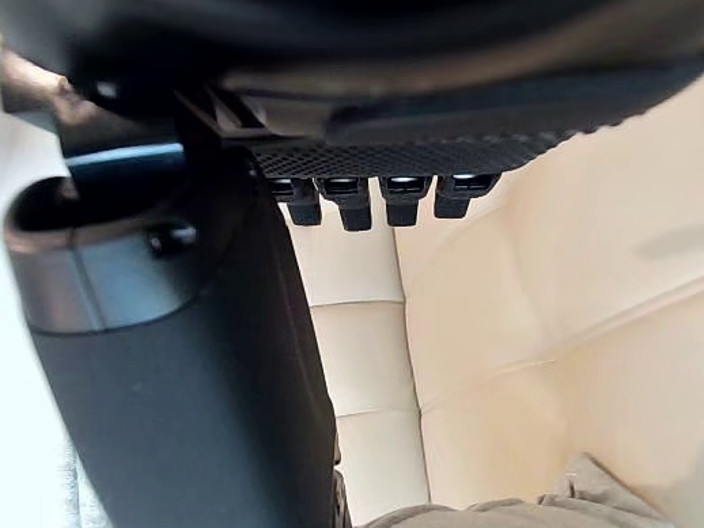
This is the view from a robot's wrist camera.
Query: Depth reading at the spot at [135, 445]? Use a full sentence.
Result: From the viewpoint of this photo, the spot at [135, 445] is 2.0 inches away.
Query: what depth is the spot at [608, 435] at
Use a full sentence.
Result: The depth of the spot at [608, 435] is 11.7 inches.
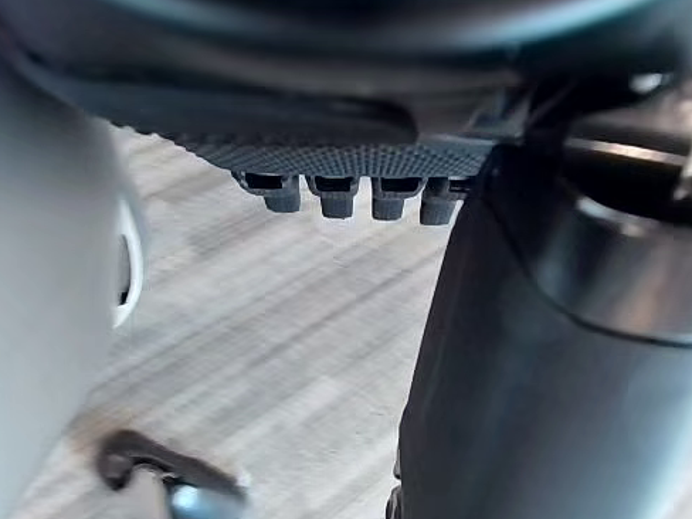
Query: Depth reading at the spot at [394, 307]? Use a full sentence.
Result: From the viewpoint of this photo, the spot at [394, 307] is 26.6 inches away.
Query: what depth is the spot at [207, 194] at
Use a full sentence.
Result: The depth of the spot at [207, 194] is 24.3 inches.
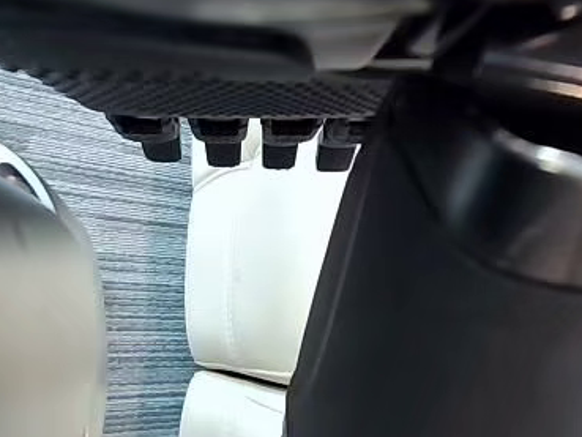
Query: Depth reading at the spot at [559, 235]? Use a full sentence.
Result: From the viewpoint of this photo, the spot at [559, 235] is 1.9 inches away.
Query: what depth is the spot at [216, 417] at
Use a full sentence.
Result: The depth of the spot at [216, 417] is 20.3 inches.
